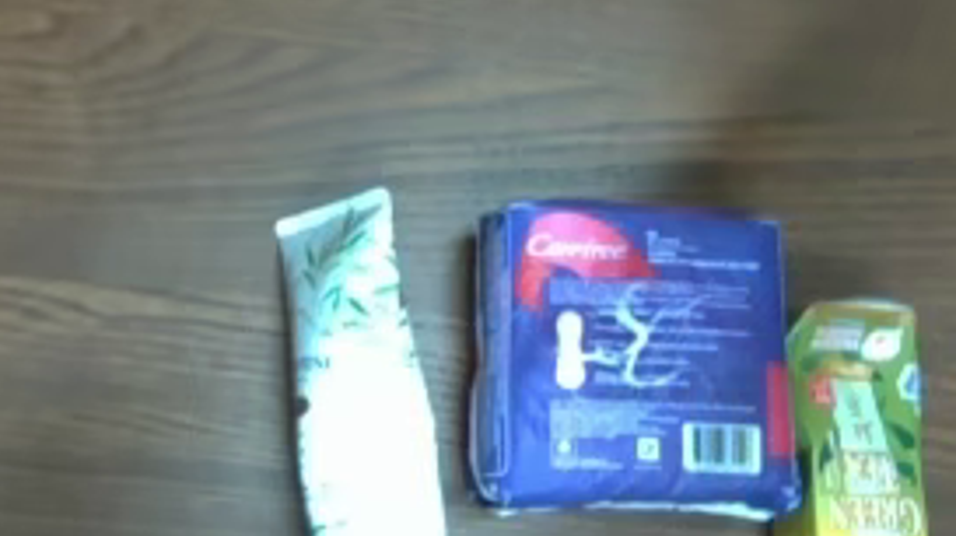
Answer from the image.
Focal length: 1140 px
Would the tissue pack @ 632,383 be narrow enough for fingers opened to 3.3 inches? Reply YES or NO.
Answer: NO
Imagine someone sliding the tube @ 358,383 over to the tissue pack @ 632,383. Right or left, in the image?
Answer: right
